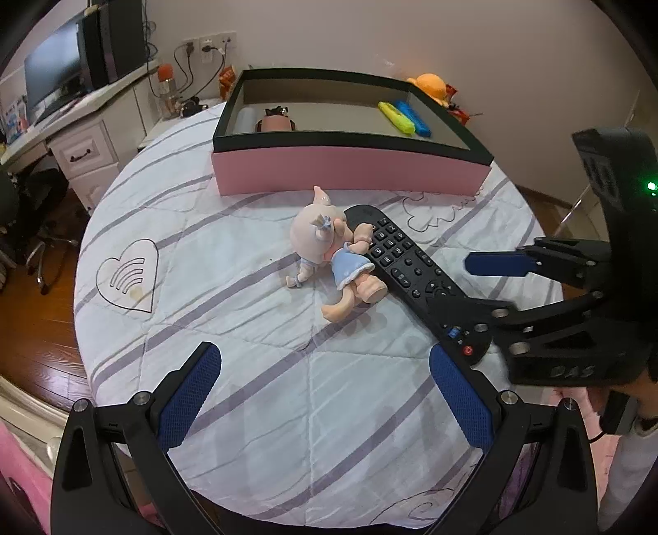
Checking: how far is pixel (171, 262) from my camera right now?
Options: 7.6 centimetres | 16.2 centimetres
16.2 centimetres
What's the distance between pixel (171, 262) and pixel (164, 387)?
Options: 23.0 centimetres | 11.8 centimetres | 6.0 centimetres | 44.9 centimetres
11.8 centimetres
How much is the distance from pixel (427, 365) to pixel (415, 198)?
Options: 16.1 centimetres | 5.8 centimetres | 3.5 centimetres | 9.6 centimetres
16.1 centimetres
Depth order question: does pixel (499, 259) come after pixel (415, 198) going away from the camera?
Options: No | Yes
No
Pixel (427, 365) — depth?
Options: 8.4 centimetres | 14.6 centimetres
14.6 centimetres
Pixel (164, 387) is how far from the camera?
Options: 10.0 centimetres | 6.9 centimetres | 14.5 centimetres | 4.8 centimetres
6.9 centimetres
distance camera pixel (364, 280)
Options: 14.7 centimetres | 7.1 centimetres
14.7 centimetres
